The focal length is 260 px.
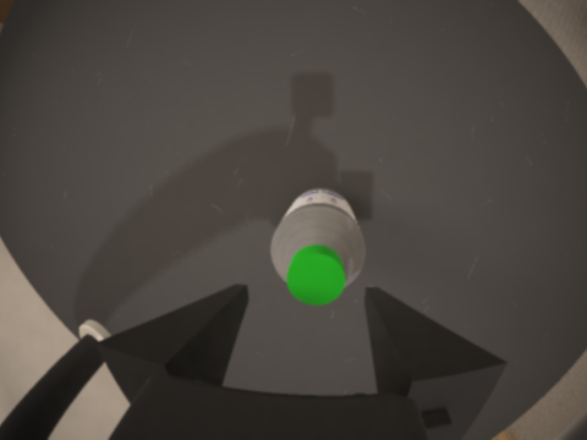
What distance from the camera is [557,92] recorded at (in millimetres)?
174

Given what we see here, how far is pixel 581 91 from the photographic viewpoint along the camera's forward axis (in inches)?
6.35

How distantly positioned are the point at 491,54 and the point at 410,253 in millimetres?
241

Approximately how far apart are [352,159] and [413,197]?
0.071m

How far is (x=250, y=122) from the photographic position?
23.6 cm

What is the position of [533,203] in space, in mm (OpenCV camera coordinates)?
(279, -20, 214)

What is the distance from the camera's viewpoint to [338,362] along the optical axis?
0.964ft

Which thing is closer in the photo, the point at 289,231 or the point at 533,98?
the point at 289,231

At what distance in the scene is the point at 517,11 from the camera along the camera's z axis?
156 millimetres

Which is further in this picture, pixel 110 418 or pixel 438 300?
pixel 110 418

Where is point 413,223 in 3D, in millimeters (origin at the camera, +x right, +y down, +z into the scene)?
(119, 3, 240)

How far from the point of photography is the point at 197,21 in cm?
21.4

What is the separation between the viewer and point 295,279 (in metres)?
0.132

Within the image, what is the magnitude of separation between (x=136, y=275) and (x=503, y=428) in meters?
0.790

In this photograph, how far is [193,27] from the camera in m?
0.216

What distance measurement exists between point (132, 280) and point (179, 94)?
0.781ft

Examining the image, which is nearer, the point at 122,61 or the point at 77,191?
the point at 122,61
